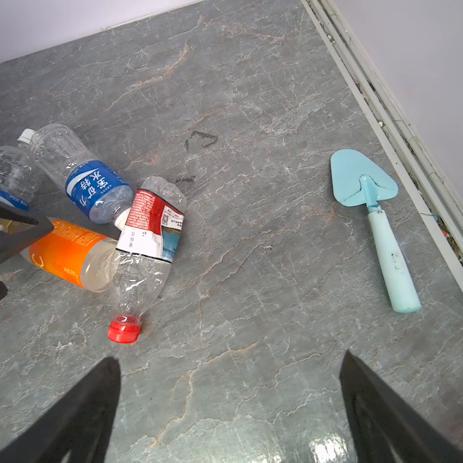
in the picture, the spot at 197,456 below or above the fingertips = below
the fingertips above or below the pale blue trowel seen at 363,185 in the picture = below
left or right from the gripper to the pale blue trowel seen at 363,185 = right
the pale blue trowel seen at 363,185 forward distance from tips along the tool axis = 222 mm
